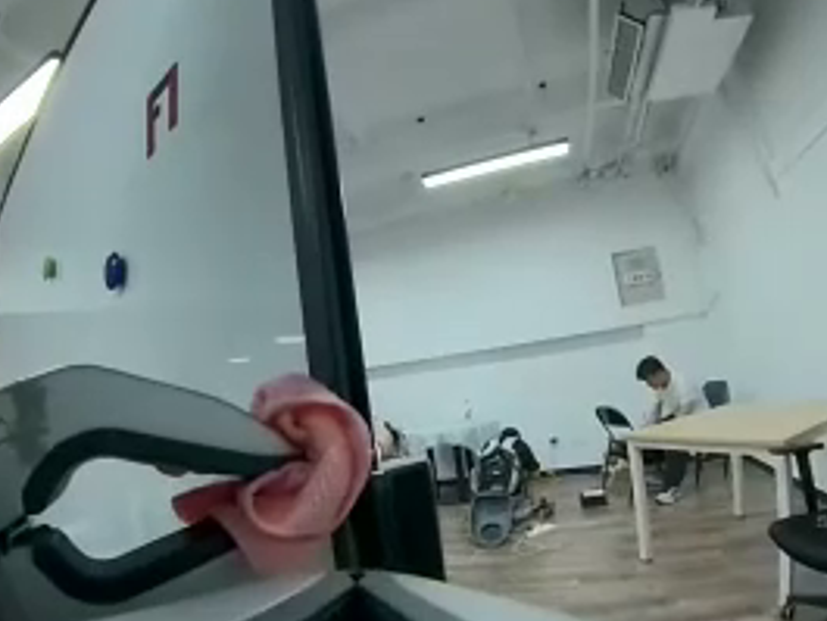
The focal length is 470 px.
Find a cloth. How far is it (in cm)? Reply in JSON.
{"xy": [301, 466], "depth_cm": 14.2}
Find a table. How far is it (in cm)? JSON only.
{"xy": [763, 432], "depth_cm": 171.3}
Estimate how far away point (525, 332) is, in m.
4.92
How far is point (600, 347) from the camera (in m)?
4.61
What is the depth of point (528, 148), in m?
3.47
